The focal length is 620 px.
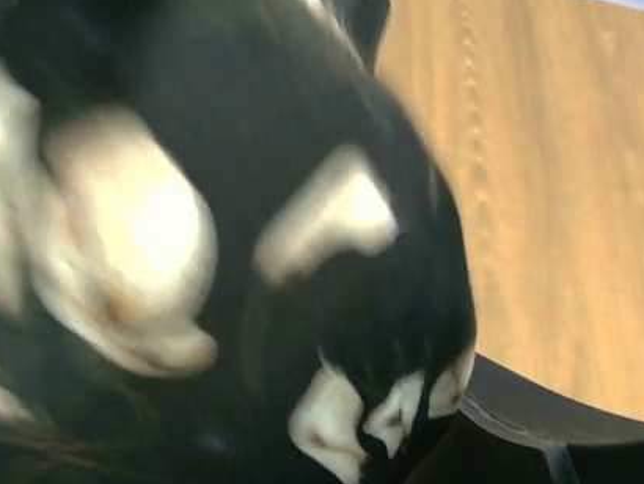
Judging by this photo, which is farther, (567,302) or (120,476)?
(567,302)

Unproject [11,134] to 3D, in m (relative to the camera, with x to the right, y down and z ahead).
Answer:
(-0.027, -0.009, 0.051)

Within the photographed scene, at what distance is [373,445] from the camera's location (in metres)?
0.065

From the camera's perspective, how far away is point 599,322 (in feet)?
1.756

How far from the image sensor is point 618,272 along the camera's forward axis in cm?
55.8

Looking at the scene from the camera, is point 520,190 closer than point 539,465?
No

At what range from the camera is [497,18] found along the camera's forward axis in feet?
2.008

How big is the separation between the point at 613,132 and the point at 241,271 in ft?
2.081

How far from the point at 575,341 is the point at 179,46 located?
20.76 inches

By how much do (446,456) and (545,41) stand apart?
2.016 feet

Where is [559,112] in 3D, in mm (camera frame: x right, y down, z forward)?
(223, -122, 597)

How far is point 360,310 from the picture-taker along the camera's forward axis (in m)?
0.055

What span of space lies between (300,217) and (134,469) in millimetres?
30

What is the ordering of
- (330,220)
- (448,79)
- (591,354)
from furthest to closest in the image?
(448,79)
(591,354)
(330,220)

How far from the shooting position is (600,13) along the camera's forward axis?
0.659 meters

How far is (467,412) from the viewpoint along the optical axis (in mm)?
81

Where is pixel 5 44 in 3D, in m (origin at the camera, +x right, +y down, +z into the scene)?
(-0.031, -0.020, 0.058)

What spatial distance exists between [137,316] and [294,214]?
0.016 meters

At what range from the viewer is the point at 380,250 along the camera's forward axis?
54 millimetres

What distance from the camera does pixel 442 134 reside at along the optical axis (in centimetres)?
54.7

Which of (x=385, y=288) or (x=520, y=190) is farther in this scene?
(x=520, y=190)

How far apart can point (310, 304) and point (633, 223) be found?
598 millimetres

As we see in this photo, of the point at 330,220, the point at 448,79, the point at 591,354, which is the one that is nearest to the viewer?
the point at 330,220
